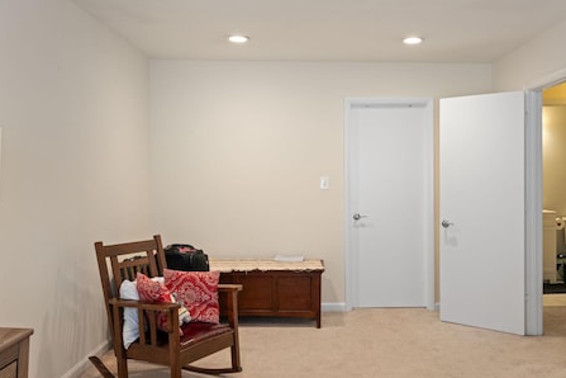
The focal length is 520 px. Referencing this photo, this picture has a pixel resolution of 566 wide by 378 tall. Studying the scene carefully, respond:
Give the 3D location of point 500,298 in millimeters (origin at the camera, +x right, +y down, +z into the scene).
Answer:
(1849, 930, 4311)

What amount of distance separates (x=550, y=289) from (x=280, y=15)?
4619mm

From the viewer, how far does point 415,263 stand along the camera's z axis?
5139 mm

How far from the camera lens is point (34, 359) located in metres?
3.00

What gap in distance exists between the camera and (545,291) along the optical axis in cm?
592

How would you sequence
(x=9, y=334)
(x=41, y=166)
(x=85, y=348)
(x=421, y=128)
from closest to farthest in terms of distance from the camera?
(x=9, y=334) → (x=41, y=166) → (x=85, y=348) → (x=421, y=128)

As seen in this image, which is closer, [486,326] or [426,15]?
[426,15]

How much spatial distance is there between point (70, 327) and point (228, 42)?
2457 mm

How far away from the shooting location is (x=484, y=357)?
369 cm

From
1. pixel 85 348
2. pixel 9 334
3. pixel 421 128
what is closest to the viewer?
pixel 9 334

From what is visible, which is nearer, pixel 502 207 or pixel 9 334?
pixel 9 334

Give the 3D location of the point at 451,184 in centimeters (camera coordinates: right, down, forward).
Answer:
(152, -4, 461)

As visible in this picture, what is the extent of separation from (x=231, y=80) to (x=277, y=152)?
0.82 m

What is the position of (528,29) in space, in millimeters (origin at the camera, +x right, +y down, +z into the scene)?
(1872, -1212, 3849)

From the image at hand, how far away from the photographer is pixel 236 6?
3.45 m

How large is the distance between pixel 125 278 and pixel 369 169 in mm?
2650

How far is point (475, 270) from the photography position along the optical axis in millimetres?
4459

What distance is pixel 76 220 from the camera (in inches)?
138

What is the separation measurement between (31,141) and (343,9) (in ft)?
6.79

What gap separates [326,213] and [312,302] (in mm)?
908

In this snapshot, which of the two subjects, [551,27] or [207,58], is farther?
[207,58]

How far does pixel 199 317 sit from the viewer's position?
10.9ft

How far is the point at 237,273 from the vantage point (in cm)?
460
